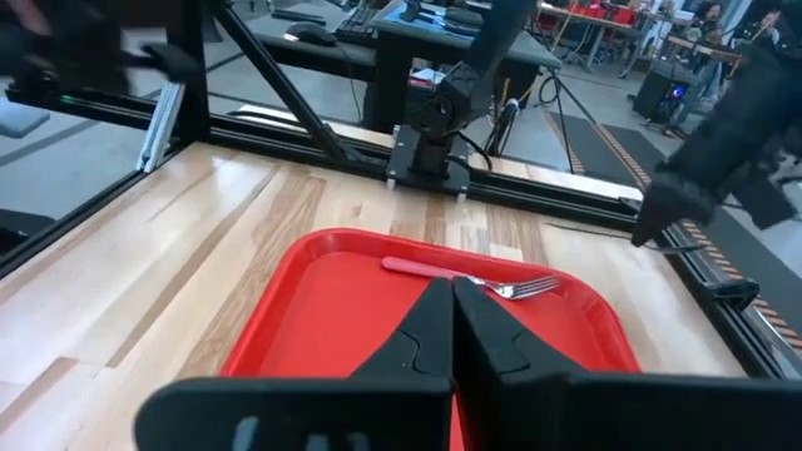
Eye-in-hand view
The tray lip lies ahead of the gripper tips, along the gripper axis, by 28.6 centimeters.
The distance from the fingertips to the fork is 36.5 centimeters.
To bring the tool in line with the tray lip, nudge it left.
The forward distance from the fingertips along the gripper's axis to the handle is 31.5 centimeters.
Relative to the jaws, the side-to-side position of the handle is 2.2 centimeters left.
